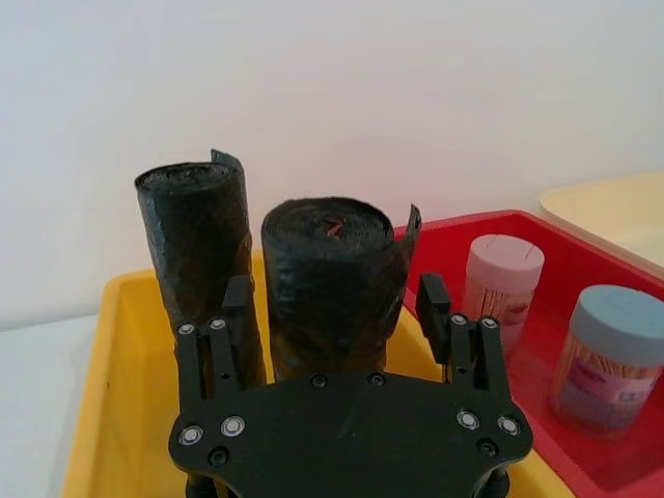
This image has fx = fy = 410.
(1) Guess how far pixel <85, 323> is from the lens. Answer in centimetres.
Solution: 33.2
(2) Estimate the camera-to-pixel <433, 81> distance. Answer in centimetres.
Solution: 37.2
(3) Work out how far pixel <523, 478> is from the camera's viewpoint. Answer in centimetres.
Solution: 15.1
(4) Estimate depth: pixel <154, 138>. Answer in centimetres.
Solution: 30.1
